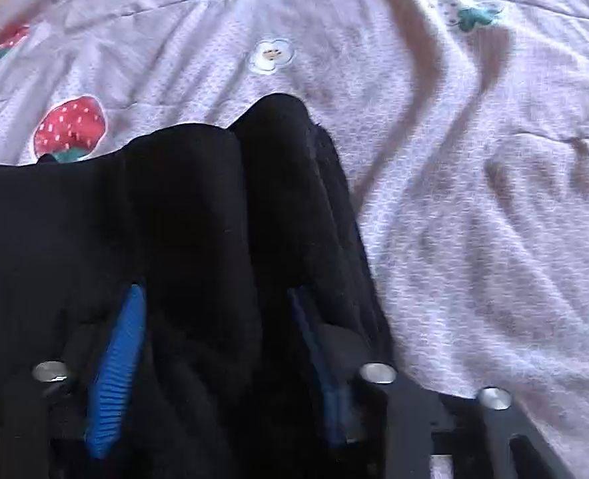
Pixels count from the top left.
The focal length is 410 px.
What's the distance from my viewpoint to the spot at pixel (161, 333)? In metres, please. about 0.115 metres
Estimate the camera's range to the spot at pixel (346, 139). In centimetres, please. about 19.1 centimetres
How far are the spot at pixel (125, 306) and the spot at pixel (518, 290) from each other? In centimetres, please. about 13.8 centimetres
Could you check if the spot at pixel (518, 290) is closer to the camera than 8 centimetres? no
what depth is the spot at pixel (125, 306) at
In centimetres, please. about 9.9 centimetres
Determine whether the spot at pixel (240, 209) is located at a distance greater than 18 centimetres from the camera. no
